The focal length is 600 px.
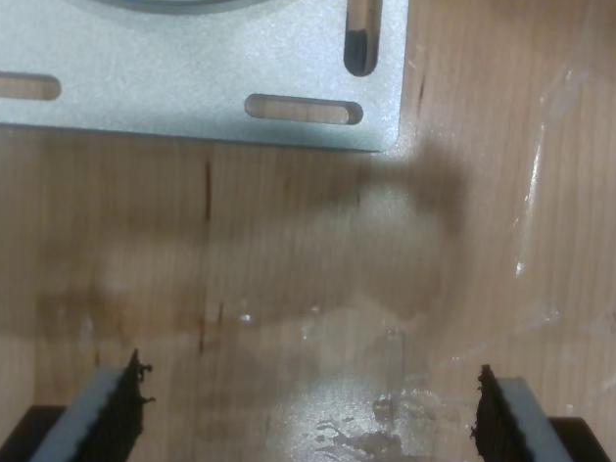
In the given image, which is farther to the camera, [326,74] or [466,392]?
[466,392]

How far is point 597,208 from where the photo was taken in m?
0.186

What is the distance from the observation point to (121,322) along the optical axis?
0.555ft

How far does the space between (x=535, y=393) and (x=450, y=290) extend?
0.044 m

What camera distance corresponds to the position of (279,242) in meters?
0.173

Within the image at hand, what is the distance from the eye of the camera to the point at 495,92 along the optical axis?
177 mm

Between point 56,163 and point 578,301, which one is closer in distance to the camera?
point 56,163

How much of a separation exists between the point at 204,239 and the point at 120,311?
0.101 feet

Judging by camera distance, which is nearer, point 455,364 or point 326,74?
point 326,74

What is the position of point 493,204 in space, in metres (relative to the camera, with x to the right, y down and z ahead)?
(0.056, -0.008, 0.181)

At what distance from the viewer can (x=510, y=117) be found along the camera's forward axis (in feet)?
0.587

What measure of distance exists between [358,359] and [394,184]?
0.176 feet

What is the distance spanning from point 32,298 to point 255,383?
6.6 cm

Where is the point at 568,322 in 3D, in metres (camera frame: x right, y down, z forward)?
(0.082, 0.029, 0.188)

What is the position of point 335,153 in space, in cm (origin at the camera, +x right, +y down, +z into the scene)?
(0.8, -2.3, 17.3)

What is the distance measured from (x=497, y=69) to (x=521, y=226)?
0.048 m

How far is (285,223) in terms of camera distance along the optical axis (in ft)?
0.567

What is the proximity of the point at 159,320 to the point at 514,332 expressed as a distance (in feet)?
0.354

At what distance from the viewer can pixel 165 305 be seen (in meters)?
0.170

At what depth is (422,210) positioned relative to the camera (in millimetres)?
178

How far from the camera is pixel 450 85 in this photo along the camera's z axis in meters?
0.175
